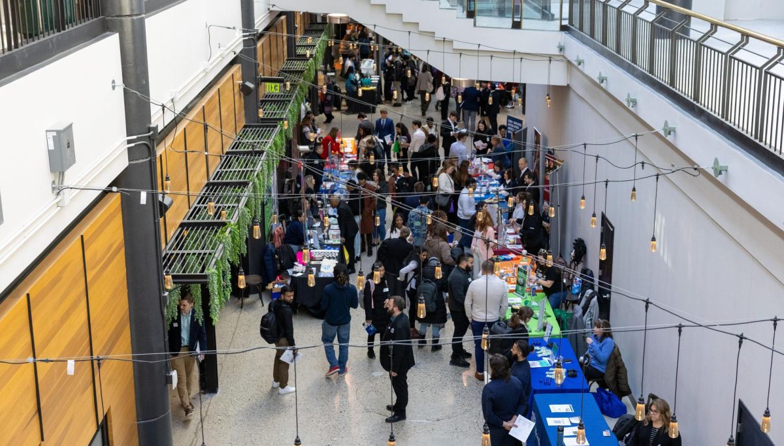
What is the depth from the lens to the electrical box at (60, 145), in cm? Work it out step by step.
Opposite edges: (58, 128), (63, 172)
Actual span parallel to the image plane ≈ 31.6 cm
Apparent span = √((63 - 58)² + (172 - 128)²) = 44 px
Focal length ≈ 910 px
Depth = focal length × actual span / apparent span = 910 × 31.6 / 44 = 653.5 cm
